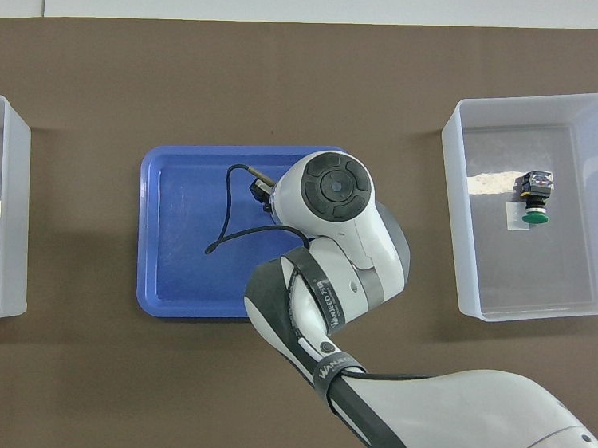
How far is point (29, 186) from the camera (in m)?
0.877
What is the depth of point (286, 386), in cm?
85.2
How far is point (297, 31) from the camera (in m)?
0.929
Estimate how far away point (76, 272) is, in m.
0.864
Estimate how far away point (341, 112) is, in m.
0.911
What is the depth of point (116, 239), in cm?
88.0
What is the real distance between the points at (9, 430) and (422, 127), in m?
0.803
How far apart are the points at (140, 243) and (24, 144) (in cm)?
24.2
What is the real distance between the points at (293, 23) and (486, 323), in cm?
58.9
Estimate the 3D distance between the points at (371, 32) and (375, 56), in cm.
4.3
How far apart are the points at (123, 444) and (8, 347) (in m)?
0.234
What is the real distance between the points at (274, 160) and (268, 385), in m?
0.355
